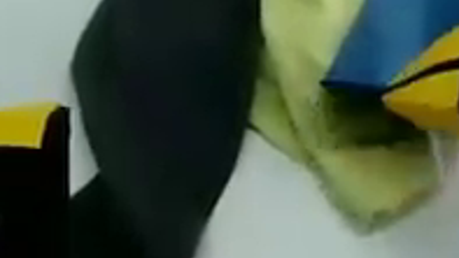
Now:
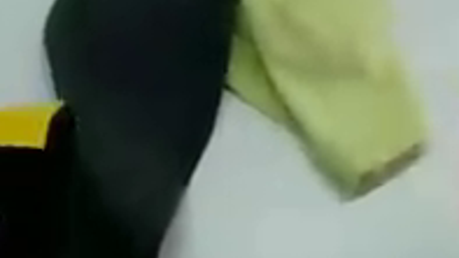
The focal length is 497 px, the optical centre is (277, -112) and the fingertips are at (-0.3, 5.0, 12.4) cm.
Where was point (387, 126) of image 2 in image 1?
[402, 166]
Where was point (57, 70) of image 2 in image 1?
[84, 104]
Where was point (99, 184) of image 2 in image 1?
[122, 213]
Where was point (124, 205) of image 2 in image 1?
[145, 229]
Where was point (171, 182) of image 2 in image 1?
[191, 213]
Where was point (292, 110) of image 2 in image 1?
[312, 151]
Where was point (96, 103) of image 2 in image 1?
[122, 137]
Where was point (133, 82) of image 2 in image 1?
[159, 119]
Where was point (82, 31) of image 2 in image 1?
[109, 67]
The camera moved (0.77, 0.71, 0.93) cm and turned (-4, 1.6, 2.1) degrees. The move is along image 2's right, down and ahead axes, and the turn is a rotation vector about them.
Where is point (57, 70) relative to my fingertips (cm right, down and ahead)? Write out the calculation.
Match in image 1: (84, 104)
Lens distortion: too large to triangulate
Estimated depth ≈ 21.0 cm
Right of the camera ≈ -10.6 cm
Down from the camera ≈ 8.8 cm
From the fingertips = (right, down, depth) - fingertips = (-10.6, 8.8, 21.0) - (-0.3, 5.0, 12.4) = (-10.3, 3.8, 8.6) cm
Between the fingers? no
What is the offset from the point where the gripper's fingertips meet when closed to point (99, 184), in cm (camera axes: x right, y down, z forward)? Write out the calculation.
Match in image 1: (122, 213)
Lens distortion: too large to triangulate
Estimated depth ≈ 15.4 cm
Right of the camera ≈ -6.7 cm
Down from the camera ≈ 11.2 cm
From the fingertips = (right, down, depth) - fingertips = (-6.7, 11.2, 15.4) - (-0.3, 5.0, 12.4) = (-6.4, 6.2, 3.0) cm
Between the fingers? no
